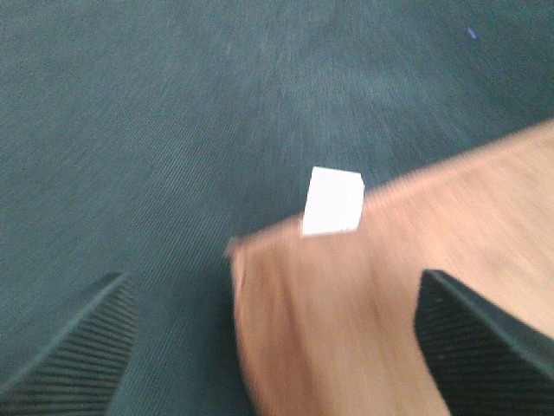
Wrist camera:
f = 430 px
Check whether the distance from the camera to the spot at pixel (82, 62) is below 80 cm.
yes

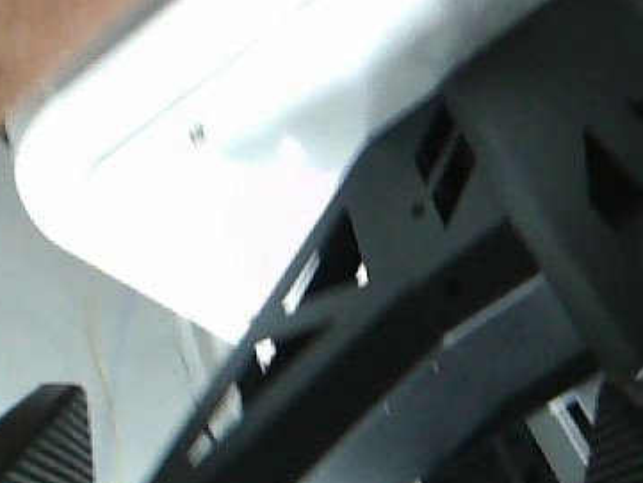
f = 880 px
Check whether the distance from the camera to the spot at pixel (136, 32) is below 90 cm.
yes

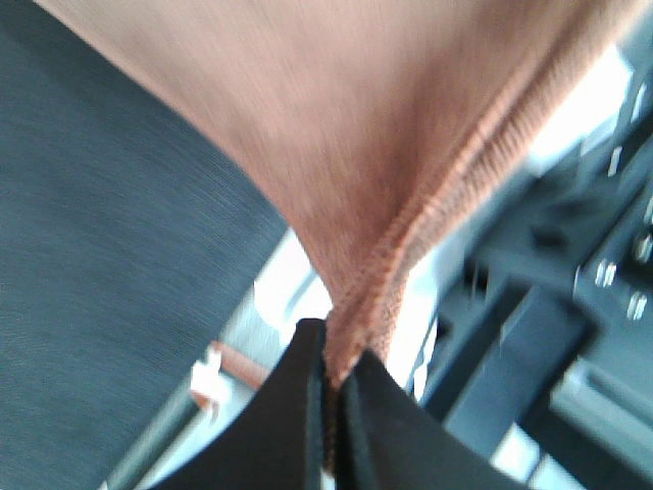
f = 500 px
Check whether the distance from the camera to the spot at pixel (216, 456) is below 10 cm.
yes

